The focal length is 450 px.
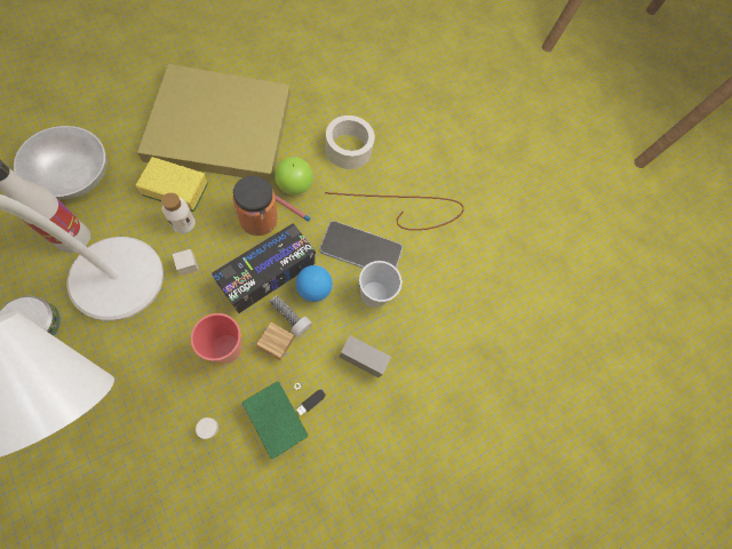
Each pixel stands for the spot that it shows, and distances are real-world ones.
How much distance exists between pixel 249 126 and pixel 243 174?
0.105m

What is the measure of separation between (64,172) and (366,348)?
0.673 meters

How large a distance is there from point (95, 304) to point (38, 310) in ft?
0.269

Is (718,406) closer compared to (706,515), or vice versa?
(706,515)

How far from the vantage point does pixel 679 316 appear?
0.921m

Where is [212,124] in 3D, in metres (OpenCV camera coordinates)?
(-0.313, -0.306, 0.906)

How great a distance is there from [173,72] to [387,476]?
0.902 m

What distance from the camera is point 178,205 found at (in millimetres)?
781

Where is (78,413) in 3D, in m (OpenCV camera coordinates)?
(-0.237, 0.114, 0.366)

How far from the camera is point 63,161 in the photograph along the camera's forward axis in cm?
86.5

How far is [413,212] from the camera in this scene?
929 mm

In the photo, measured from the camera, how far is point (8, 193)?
0.645 metres

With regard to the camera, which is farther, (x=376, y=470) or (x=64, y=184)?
(x=64, y=184)

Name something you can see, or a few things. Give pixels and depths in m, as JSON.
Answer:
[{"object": "bolt", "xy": [292, 317], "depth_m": 0.793}, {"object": "sponge", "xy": [172, 180], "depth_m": 0.844}, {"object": "block", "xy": [365, 357], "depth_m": 0.762}]

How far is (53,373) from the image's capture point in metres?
0.367

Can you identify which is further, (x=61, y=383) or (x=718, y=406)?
(x=718, y=406)

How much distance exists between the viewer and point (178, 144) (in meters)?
0.880

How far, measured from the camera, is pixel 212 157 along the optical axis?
0.879 m
